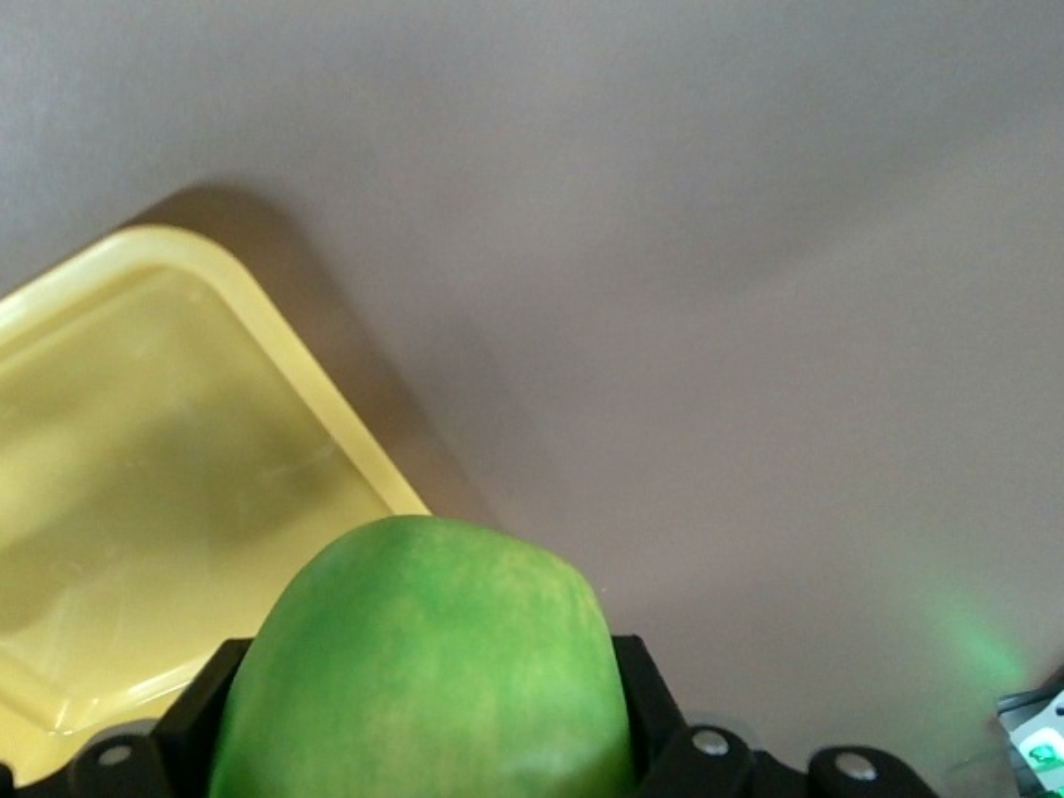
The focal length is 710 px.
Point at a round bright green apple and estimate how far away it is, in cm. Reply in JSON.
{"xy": [429, 692], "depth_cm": 10.4}
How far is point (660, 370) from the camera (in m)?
0.336
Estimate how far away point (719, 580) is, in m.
0.420
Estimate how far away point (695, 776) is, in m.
0.100
